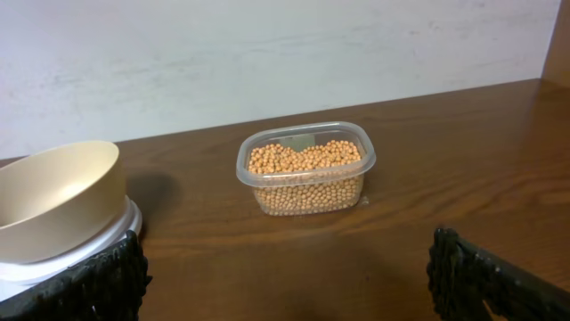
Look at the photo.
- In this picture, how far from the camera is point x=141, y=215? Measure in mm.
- About 381 millimetres.
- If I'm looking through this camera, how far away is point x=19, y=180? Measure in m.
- About 0.353 metres.
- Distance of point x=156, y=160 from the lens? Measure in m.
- About 0.547 metres.
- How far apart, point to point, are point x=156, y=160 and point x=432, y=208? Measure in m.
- About 0.468 metres.
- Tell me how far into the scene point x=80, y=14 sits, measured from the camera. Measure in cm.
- About 49.9 centimetres.
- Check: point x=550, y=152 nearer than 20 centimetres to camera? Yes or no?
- No.
